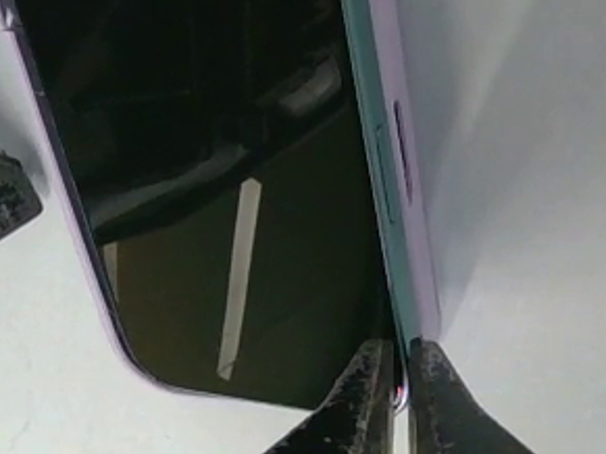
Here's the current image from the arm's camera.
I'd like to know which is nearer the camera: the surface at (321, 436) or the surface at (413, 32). The surface at (321, 436)
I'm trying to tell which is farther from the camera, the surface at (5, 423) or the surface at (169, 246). The surface at (5, 423)
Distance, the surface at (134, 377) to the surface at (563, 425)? 4.1 inches
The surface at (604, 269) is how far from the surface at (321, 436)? 2.9 inches
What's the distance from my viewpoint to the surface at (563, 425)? 6.4 inches
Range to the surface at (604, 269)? 5.7 inches
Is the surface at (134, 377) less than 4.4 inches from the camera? No
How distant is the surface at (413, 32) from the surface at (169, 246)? 2.7 inches
